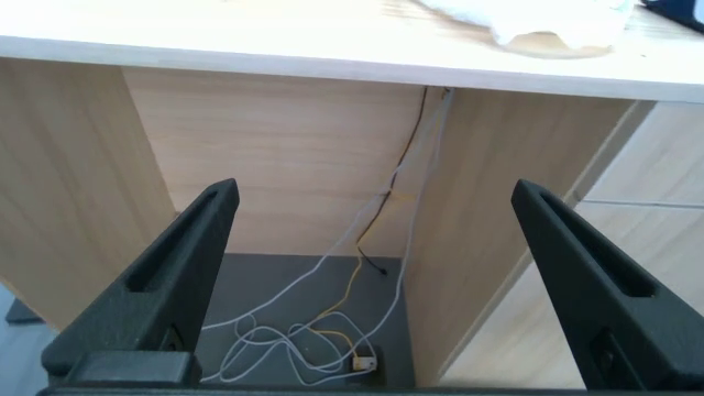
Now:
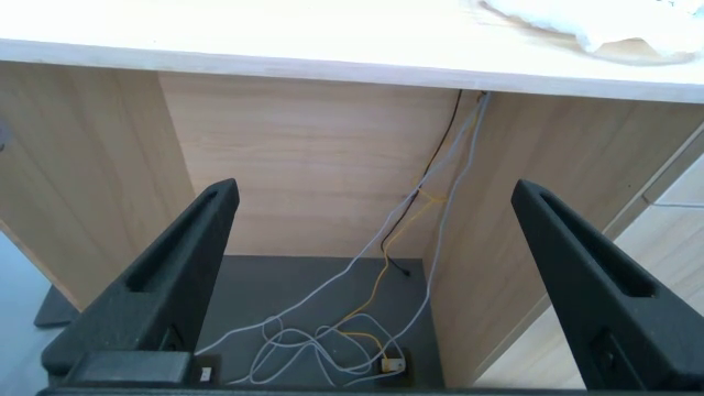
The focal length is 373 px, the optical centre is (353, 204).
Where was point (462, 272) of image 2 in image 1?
[431, 270]
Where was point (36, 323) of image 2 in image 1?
[7, 319]
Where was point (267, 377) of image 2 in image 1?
[237, 375]
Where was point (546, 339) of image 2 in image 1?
[502, 337]
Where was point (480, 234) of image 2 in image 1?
[445, 232]
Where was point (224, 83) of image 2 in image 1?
[189, 78]
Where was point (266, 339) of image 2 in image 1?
[238, 336]
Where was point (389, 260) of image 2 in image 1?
[365, 258]
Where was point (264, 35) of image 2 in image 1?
[167, 25]
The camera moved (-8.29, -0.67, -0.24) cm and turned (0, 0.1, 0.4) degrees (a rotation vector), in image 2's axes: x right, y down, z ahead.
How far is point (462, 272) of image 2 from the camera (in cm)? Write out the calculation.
Match in image 1: (431, 270)
Lens distortion: small
Without the rotation = (431, 270) rotated by (0, -0.1, -0.4) degrees = (431, 269)
Disparity in x = 431 - 462 = -31 px
Pixels from centre = 431 - 353 = 78 px
Depth = (focal length * move right - pixels from centre * move ahead) / disparity = (373 * (-8.29) - 78 * (-0.24)) / (-31) = (-3092.17 - (-18.72)) / (-31) = -3073.45 / (-31) = 99.1 cm
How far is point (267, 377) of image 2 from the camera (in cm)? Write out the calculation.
Match in image 1: (237, 375)
Lens distortion: small
Without the rotation = (237, 375) rotated by (0, -0.1, -0.4) degrees = (237, 376)
Disparity in x = 237 - 267 = -30 px
Pixels from centre = 237 - 353 = -116 px
Depth = (focal length * move right - pixels from centre * move ahead) / disparity = (373 * (-8.29) - (-116) * (-0.24)) / (-30) = (-3092.17 - 27.84) / (-30) = -3120.01 / (-30) = 104.0 cm
